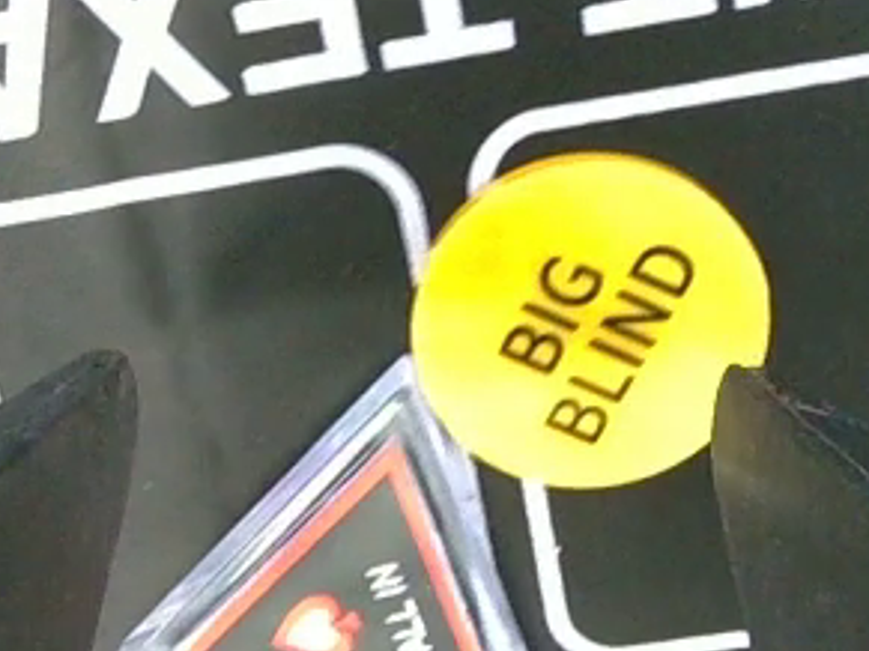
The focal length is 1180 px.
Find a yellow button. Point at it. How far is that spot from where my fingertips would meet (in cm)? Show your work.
Where the fingertips would meet: at (424, 383), depth ≈ 14.9 cm
Yellow button: at (589, 300), depth ≈ 16.2 cm
Ahead = object depth - fingertip depth = 16.2 - 14.9 = 1.3 cm
Right of the fingertips ≈ 2.2 cm
Down from the fingertips ≈ -1.0 cm
Straight-line distance = √(ahead² + right² + down²) = √(1.3² + 2.2² + (-1.0)²) = 2.7 cm
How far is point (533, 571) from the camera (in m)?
0.19
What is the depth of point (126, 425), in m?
0.14
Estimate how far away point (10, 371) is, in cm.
17.5
